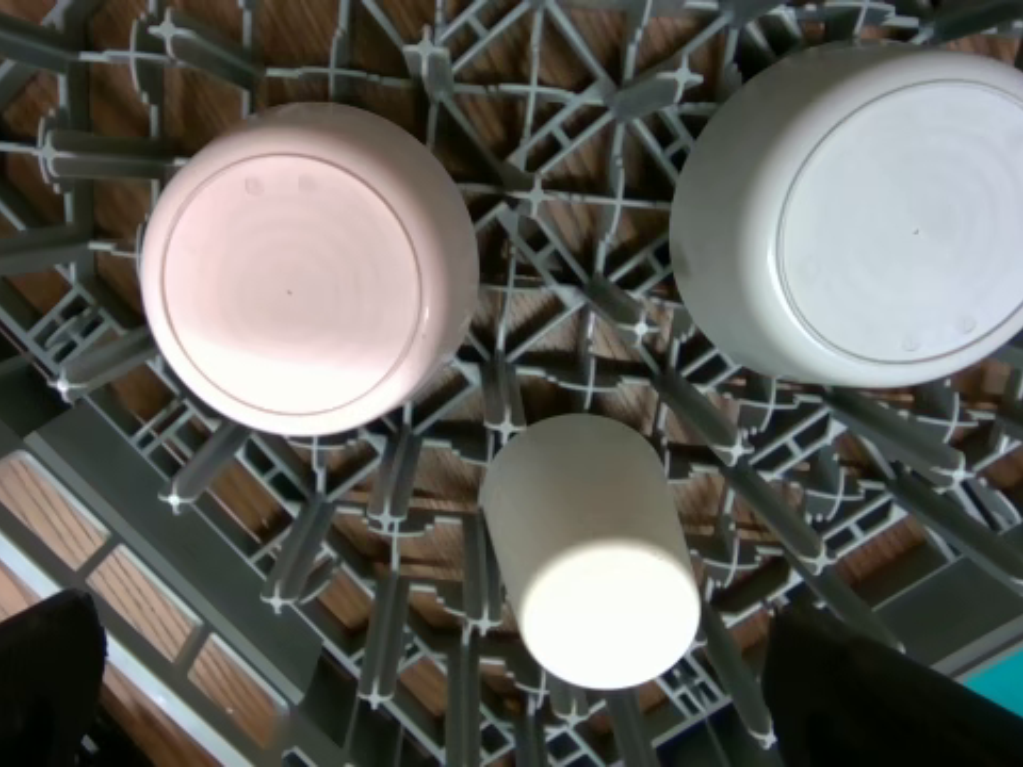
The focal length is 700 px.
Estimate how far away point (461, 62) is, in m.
0.268
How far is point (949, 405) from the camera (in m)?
0.281
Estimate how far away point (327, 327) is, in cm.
21.3
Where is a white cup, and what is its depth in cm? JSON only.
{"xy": [578, 510], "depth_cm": 22.4}
